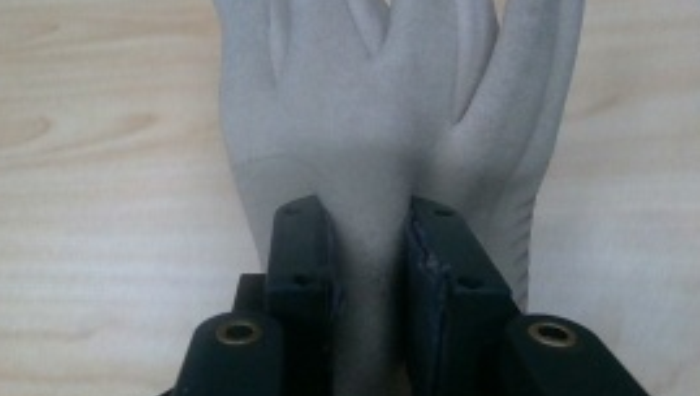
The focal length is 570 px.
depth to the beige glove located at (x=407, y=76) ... 12.8 centimeters
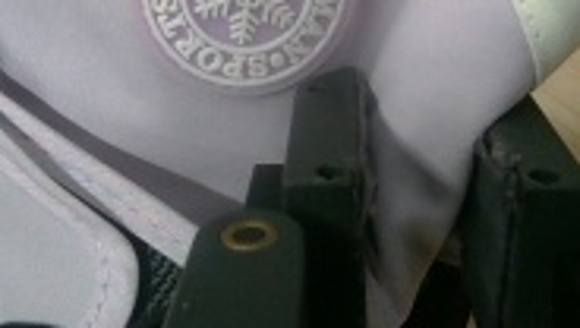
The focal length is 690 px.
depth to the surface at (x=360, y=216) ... 7.6 centimeters
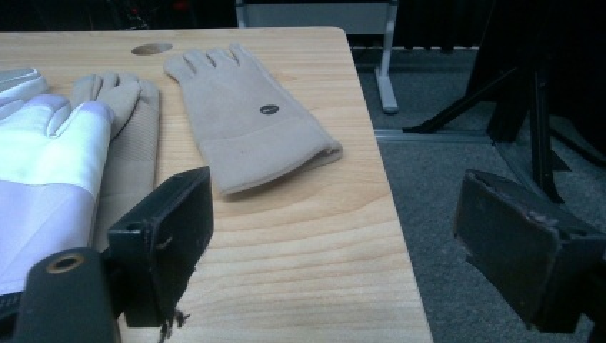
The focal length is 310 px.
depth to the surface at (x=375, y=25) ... 152.3 centimeters
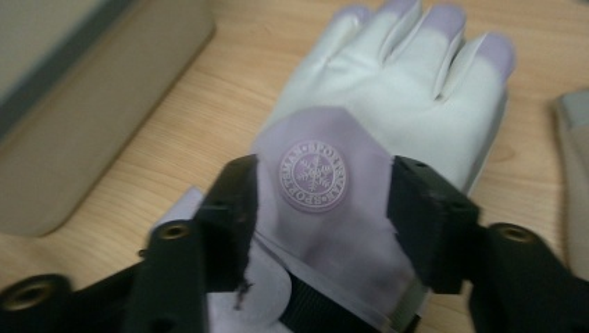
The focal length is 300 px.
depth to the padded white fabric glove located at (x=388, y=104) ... 13.7 centimeters
